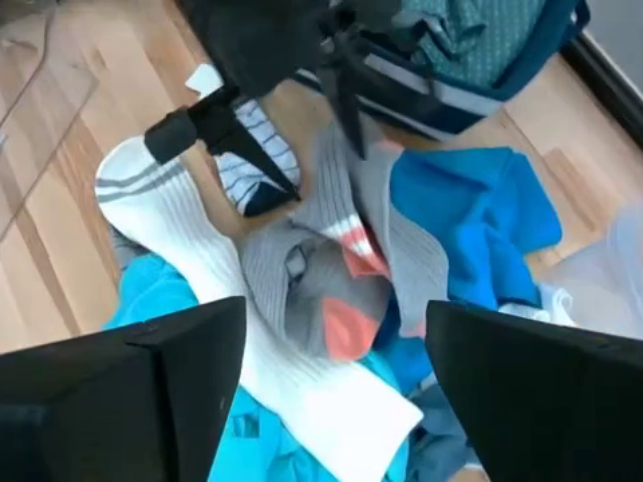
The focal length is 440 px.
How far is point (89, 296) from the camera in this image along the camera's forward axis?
0.40 metres

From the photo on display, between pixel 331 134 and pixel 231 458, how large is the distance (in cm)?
26.3

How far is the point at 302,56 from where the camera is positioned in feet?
0.77

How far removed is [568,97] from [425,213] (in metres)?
0.22

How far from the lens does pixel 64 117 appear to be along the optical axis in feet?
1.47

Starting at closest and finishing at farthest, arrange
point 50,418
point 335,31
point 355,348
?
point 50,418 < point 335,31 < point 355,348

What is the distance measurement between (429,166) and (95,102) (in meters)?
0.36

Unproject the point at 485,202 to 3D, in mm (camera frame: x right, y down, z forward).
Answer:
(155, -36, 423)

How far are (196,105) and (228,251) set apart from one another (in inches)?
5.10

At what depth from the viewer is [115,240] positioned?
0.40 m

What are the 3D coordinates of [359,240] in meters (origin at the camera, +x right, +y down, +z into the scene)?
(0.028, 0.000, 0.326)

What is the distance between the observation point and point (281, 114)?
0.46 m

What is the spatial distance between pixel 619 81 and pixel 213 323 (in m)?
0.55

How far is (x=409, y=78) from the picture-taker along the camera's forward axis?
35.4cm

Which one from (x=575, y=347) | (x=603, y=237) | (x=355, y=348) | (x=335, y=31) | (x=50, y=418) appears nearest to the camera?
(x=50, y=418)

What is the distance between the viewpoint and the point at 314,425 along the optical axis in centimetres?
33.6

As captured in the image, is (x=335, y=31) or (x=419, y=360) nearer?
(x=335, y=31)

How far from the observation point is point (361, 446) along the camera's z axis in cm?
32.7

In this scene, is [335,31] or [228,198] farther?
[228,198]

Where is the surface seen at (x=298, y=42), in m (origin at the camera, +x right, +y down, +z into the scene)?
(-0.013, -0.104, 0.226)

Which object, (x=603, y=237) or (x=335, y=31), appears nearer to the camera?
(x=335, y=31)

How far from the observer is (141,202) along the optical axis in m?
0.40

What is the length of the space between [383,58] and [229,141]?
0.15 m
